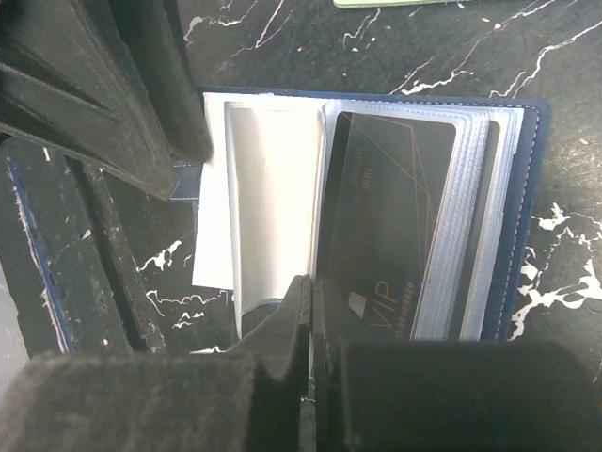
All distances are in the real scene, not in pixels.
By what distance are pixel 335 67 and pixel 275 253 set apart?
0.296 feet

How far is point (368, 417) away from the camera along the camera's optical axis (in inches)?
1.20

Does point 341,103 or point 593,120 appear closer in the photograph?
point 593,120

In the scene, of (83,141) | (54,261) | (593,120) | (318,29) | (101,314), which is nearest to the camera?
(593,120)

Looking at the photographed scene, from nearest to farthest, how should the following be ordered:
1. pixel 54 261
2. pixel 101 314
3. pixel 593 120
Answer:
pixel 593 120, pixel 101 314, pixel 54 261

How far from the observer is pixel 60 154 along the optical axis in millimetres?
310

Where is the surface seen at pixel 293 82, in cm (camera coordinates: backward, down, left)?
(-20.0, -7.0, 0.3)

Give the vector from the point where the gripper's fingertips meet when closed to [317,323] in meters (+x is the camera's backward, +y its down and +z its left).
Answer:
(0.053, 0.004, -0.005)

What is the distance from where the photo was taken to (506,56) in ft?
0.497

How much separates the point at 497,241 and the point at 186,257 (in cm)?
17.0

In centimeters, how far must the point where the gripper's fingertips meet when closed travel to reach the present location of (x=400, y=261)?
3.8

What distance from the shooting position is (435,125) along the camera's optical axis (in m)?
0.138

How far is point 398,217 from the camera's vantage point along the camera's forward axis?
5.80 inches

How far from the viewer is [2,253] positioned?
351 mm

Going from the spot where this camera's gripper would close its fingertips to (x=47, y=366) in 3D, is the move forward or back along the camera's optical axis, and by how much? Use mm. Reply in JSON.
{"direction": "back", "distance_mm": 115}

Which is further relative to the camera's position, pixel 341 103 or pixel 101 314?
pixel 101 314

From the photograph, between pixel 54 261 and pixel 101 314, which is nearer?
pixel 101 314

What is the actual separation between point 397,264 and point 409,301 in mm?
14

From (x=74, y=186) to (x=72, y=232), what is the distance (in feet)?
0.109

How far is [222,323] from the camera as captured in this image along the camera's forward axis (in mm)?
231

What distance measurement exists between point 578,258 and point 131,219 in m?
0.246

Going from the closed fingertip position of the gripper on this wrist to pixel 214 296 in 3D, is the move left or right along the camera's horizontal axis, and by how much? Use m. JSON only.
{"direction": "left", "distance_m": 0.048}

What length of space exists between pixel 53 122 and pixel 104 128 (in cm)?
1.9

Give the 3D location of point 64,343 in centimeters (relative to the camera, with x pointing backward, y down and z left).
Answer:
(-31.0, 8.8, 17.7)

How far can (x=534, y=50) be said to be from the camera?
0.481ft

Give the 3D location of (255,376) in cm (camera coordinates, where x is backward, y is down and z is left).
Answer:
(-3.5, 1.3, 0.4)

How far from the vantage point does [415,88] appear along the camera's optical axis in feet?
0.558
